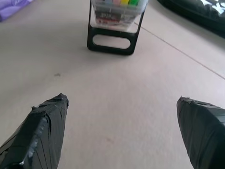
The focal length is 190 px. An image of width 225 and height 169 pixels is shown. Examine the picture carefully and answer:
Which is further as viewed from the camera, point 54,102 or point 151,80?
point 151,80

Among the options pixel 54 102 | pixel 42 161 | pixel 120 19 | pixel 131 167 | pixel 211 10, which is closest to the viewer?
pixel 42 161

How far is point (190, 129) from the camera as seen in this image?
0.289 ft

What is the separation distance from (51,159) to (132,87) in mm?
190

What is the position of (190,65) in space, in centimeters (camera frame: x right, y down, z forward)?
(12.3, -2.9, 30.1)

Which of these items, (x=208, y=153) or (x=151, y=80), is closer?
(x=208, y=153)

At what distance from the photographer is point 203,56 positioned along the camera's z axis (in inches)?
12.78

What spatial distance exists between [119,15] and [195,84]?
5.81 inches

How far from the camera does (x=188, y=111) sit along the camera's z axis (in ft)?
0.302

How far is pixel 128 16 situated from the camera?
26.0 centimetres

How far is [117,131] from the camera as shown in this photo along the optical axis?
0.680 feet

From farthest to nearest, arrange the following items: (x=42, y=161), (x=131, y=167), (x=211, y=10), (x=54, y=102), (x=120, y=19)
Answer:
(x=211, y=10), (x=120, y=19), (x=131, y=167), (x=54, y=102), (x=42, y=161)

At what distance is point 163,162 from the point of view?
192 mm

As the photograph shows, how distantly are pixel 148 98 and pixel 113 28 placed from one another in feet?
0.388

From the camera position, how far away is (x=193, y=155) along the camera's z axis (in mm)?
83

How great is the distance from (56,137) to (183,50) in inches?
11.70

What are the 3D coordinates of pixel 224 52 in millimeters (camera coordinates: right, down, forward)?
(200, -57, 342)

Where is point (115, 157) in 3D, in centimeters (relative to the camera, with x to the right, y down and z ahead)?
(0.3, 7.4, 18.7)

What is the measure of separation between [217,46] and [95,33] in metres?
0.229

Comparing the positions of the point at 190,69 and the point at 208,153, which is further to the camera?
the point at 190,69

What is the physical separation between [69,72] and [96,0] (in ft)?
0.336

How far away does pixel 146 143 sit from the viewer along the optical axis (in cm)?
20.3

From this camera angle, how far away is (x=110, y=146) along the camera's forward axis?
194mm
